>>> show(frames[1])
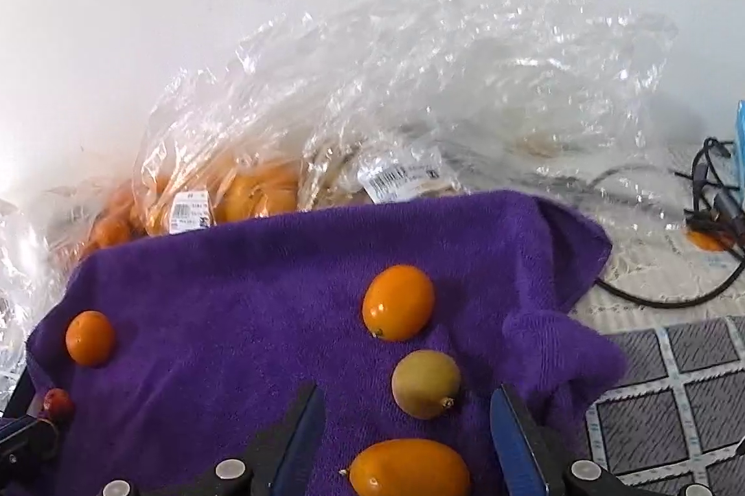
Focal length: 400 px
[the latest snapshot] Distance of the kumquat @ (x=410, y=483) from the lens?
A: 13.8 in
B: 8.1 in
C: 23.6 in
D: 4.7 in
D

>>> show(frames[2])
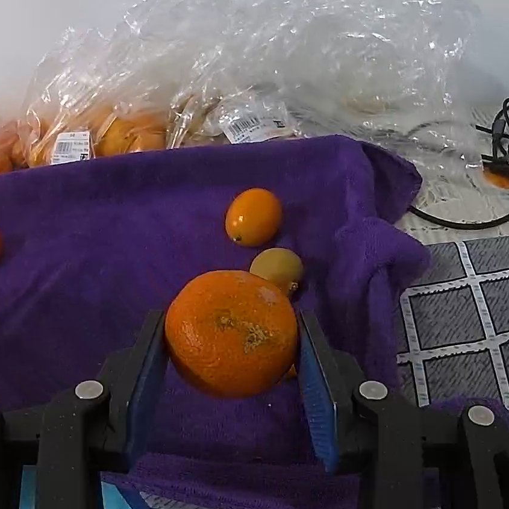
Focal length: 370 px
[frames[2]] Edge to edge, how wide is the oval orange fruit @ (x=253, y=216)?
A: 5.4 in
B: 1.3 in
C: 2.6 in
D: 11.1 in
B

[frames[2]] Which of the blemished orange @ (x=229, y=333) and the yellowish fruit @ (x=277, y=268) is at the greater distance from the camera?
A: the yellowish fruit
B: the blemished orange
A

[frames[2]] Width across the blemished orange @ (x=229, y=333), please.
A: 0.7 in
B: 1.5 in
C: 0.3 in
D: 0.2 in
B

